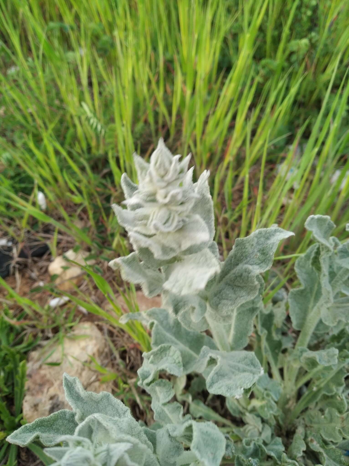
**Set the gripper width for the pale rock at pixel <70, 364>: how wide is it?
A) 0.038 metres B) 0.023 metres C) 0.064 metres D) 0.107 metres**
D

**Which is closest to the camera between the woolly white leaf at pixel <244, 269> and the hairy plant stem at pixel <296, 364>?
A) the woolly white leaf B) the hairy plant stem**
A

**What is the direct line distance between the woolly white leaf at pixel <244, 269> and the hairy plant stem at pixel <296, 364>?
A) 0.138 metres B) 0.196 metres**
B

